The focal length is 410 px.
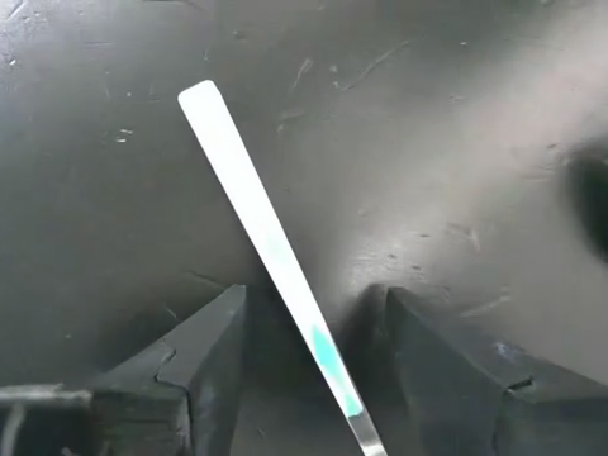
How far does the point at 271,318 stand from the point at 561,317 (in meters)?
0.081

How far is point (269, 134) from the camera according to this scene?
0.116m

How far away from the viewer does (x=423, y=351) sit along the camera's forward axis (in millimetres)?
85

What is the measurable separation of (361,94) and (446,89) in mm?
25

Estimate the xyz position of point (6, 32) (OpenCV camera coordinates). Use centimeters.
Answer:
(-8.6, -5.7, 11.4)

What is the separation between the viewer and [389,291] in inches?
4.20

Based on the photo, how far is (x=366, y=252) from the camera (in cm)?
11.6

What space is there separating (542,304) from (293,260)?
0.233 feet

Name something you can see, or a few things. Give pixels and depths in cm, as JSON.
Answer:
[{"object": "teal-handled spoon", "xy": [266, 241], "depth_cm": 11.3}]

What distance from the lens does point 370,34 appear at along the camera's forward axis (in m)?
0.121

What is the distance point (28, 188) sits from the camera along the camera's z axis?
4.35 inches

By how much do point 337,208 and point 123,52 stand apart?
3.01 inches

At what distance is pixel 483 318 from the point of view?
0.116m

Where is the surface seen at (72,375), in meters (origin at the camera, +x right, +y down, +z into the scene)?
(-0.063, 0.040, 0.107)

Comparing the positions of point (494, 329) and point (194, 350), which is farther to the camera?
point (494, 329)

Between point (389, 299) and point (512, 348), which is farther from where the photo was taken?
point (389, 299)

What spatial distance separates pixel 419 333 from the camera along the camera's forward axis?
87 millimetres
